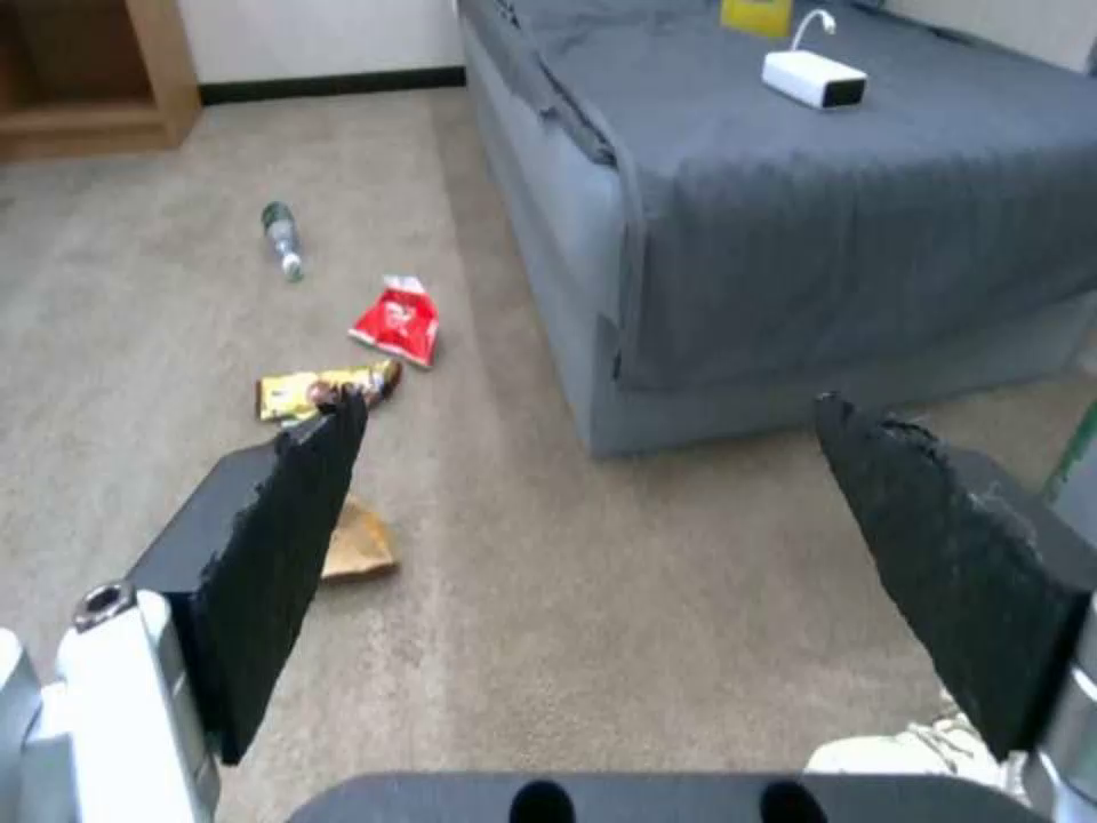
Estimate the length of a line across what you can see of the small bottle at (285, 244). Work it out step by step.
Real span ≈ 14.7 cm
Edges: (271, 202), (297, 280)
Apparent span = √((297 - 271)² + (280 - 202)²) = 82 px
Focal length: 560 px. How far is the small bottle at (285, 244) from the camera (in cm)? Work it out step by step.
Distance from the camera = focal length · real span / apparent span = 560 · 14.7 / 82 = 100.4 cm
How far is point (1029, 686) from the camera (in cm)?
7.7
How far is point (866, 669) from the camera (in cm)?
57.8
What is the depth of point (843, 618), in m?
0.613
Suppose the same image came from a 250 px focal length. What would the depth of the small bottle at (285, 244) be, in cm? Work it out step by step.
Distance from the camera = focal length · real span / apparent span = 250 · 14.7 / 82 = 44.8 cm
